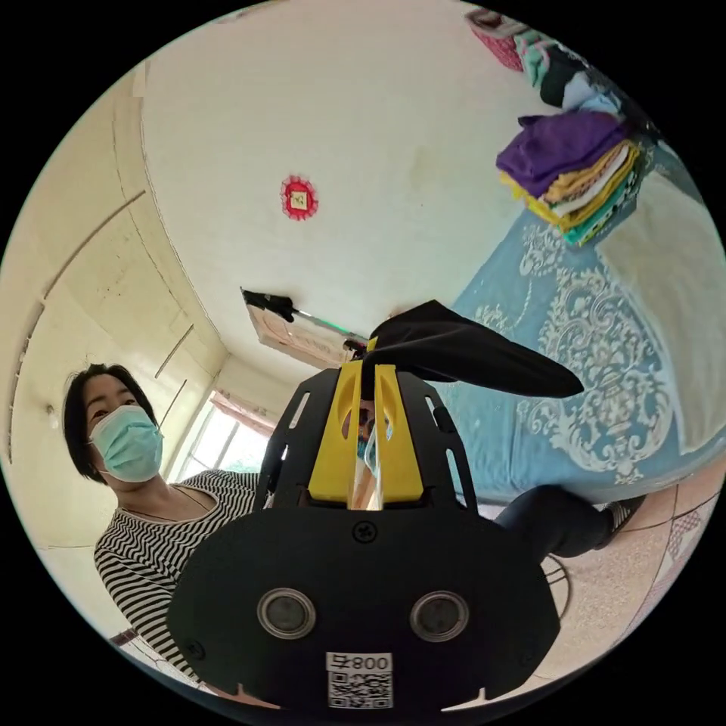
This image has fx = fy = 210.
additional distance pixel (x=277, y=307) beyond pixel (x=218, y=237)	0.53 m
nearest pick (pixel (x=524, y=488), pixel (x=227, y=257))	Pixel (x=524, y=488)
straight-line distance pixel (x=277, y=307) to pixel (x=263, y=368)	1.97 m
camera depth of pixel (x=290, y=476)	0.06 m
